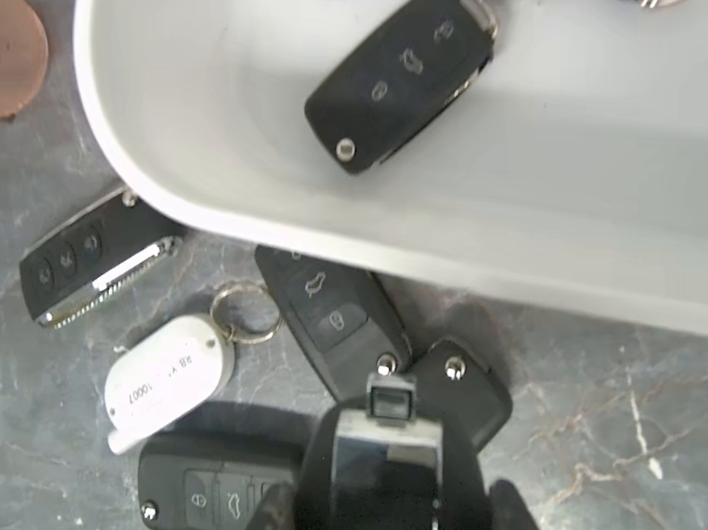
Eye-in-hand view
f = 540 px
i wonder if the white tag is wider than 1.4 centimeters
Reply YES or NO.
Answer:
YES.
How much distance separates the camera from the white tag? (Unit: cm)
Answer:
~19.9 centimeters.
